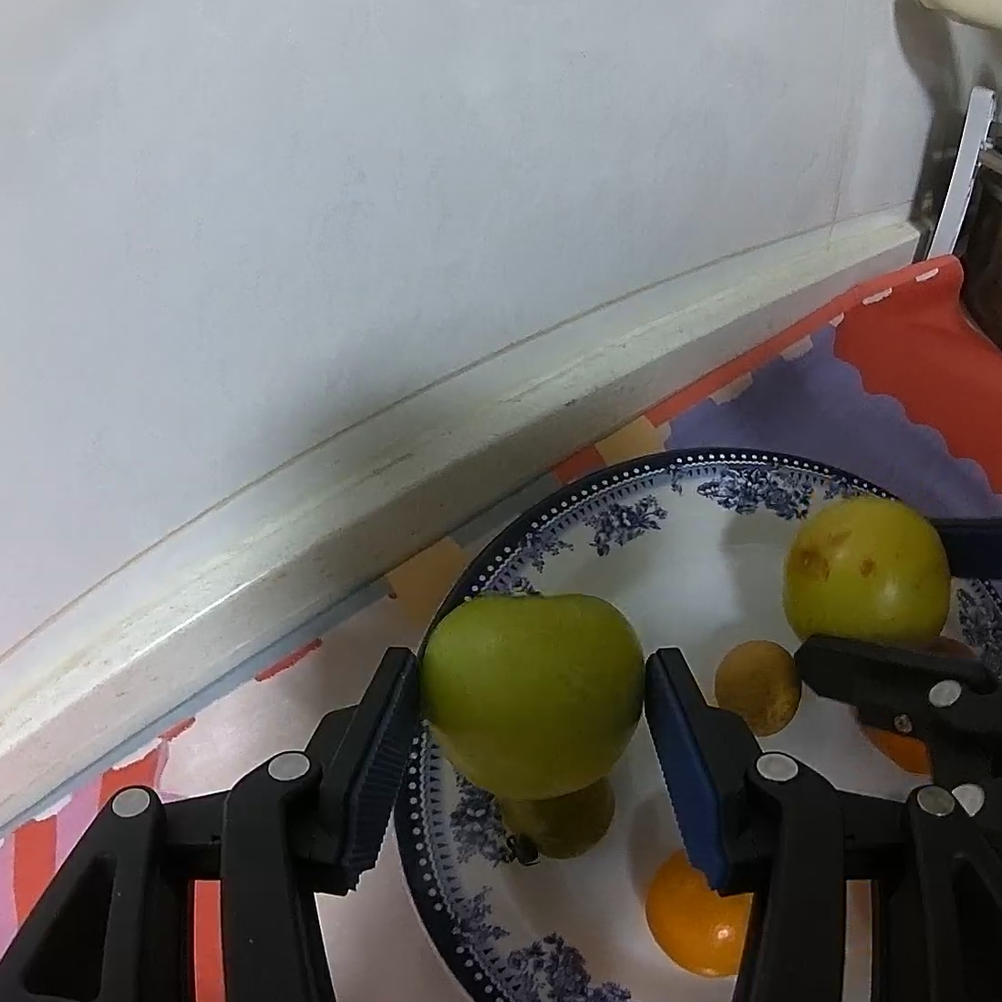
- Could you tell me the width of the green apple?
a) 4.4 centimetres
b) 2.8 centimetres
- a)
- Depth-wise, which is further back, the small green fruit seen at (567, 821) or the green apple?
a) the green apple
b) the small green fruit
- b)
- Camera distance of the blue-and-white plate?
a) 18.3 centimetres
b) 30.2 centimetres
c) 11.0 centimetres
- c)
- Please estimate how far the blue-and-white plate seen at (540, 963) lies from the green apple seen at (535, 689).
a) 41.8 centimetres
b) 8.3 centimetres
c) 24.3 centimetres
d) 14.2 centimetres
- b)
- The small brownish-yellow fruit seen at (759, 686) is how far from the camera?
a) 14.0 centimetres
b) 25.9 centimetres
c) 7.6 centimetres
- a)
